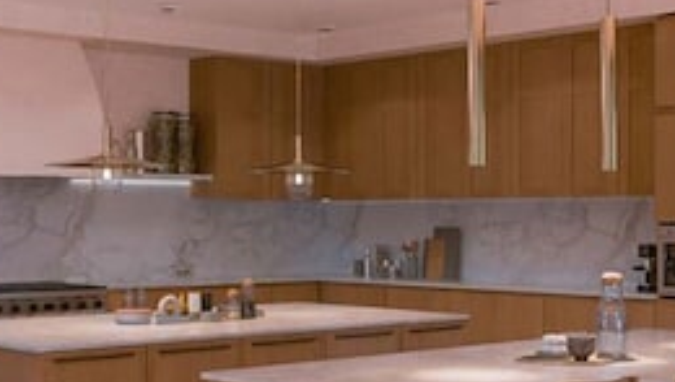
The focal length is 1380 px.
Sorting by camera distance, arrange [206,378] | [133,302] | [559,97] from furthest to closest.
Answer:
[559,97] → [133,302] → [206,378]

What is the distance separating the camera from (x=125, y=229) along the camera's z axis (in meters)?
9.20

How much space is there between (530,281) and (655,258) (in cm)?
134

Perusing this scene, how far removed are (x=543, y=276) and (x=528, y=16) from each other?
177 cm

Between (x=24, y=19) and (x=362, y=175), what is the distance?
2.55 meters

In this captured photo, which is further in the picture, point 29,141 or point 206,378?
point 29,141

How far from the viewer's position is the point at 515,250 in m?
9.10

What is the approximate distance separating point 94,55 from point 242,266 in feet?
6.04

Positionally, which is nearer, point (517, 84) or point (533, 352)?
point (533, 352)

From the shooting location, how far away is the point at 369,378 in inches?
166

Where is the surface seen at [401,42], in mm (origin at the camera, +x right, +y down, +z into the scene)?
(407, -942, 8918)

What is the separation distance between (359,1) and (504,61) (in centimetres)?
104

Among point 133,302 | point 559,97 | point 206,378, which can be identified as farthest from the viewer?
point 559,97

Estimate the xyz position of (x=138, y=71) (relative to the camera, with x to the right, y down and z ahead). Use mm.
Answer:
(-1314, -786, 9209)

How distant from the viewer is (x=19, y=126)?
26.8ft

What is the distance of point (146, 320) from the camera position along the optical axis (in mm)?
6047

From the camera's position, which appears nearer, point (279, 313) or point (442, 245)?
point (279, 313)

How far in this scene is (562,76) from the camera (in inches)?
323

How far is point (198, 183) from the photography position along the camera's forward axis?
9.43 m

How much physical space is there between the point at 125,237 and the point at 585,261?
3017 mm

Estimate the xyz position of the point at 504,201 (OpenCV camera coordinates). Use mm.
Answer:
(1110, 71, 9168)

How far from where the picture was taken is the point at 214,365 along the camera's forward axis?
589 centimetres

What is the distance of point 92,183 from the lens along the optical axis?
29.3 feet
